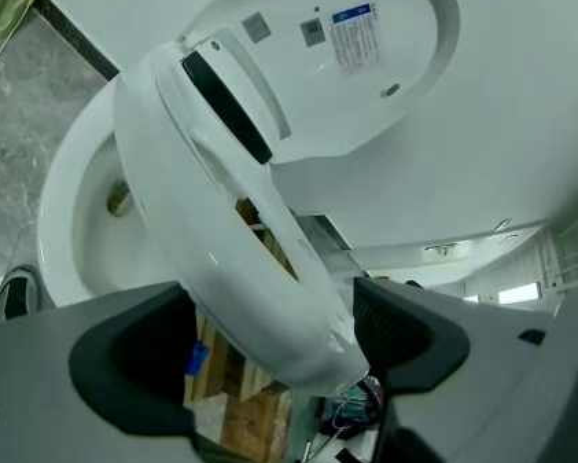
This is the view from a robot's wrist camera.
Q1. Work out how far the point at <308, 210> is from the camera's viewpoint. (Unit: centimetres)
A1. 132.0 centimetres.

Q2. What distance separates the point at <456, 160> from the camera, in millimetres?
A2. 730 millimetres.

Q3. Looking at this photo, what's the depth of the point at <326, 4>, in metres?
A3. 0.239 metres.

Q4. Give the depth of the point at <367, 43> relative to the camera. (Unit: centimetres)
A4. 30.9 centimetres.

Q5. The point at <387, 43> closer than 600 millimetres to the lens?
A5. Yes.

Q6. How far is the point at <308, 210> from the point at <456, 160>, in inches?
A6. 33.9 inches.

